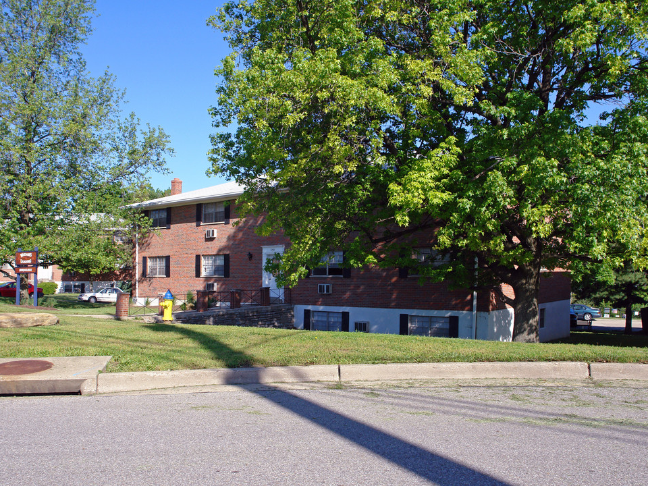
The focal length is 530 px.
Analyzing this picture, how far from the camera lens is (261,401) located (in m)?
6.79

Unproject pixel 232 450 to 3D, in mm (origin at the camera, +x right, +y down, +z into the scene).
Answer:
(-836, 1896, 4792)

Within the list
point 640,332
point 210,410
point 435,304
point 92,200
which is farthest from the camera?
point 640,332

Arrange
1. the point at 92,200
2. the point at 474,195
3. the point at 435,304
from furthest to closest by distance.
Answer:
the point at 92,200
the point at 435,304
the point at 474,195

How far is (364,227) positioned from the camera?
47.2ft

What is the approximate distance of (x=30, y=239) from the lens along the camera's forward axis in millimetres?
23237

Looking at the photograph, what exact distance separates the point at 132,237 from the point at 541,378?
2369 centimetres

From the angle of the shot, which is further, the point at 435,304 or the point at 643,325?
the point at 643,325

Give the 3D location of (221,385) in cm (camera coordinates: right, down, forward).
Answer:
(-154, 214, 789)

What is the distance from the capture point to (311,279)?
72.3 ft

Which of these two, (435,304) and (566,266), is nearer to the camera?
(566,266)

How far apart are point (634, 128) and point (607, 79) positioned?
1384 mm

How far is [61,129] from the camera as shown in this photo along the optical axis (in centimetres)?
2410

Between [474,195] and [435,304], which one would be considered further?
[435,304]

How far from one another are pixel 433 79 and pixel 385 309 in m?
10.3

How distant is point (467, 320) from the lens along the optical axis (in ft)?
59.6

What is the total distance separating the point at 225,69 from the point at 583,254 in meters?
10.1

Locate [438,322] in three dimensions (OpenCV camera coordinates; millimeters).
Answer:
(4099, 2845, 18925)

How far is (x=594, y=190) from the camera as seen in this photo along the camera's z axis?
33.0ft

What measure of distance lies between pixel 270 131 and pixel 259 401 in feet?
23.5

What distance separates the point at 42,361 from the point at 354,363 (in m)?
4.99

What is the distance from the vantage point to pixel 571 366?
8.75 m

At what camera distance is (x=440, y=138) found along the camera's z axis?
13.9 meters
